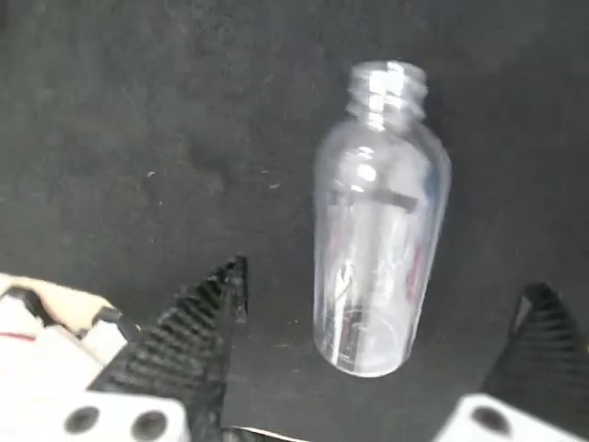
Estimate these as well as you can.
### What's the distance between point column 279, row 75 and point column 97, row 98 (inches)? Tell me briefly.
Straight line: 2.8 inches.

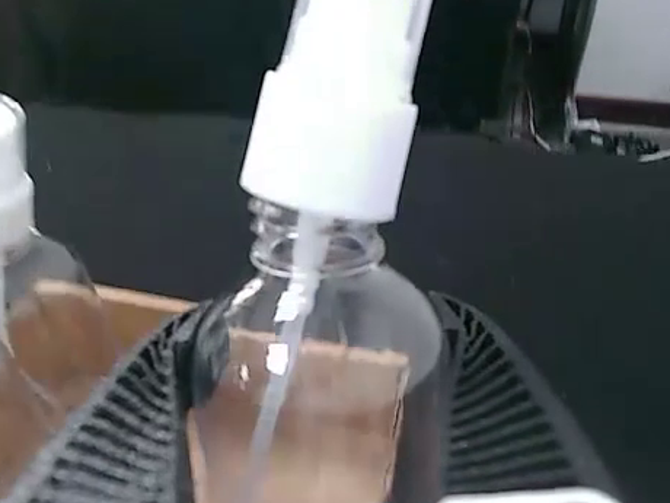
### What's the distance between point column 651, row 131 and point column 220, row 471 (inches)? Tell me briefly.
Straight line: 69.0 inches.

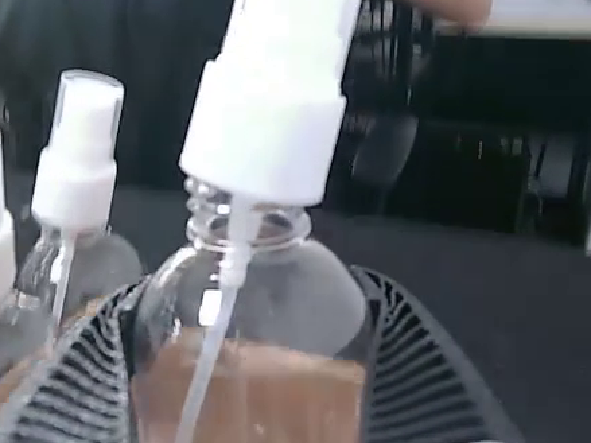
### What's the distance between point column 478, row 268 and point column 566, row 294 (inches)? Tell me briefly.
Straight line: 1.7 inches.

